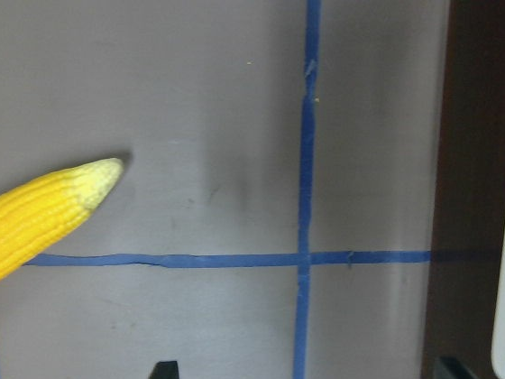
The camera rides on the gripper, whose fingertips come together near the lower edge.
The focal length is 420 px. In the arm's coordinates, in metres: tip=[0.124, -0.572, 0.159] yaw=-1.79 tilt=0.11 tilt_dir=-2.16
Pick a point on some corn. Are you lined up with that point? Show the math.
Corn: at (27, 218)
Going straight down, the gripper lands at: (265, 258)
Gap right in the image ≈ -0.157 m
Gap up in the image ≈ 0.043 m
Image right, in the arm's axes = (cos(yaw), sin(yaw)) = (cos(-1.79), sin(-1.79)) = (-0.217, -0.976)
Image up, in the arm's axes = (-sin(yaw), cos(yaw)) = (0.976, -0.217)
Move = gap right × image right + gap up × image up = -0.157 × (-0.217, -0.976) + 0.043 × (0.976, -0.217) = (0.076, 0.144) m
New position = tip + move = (0.124, -0.572) + (0.076, 0.144) = (0.200, -0.428) m
Length of the move = √(0.076² + 0.144²) = 0.163 m
Lined up (within 0.02 m)? 0.163 ≥ 0.02, so no
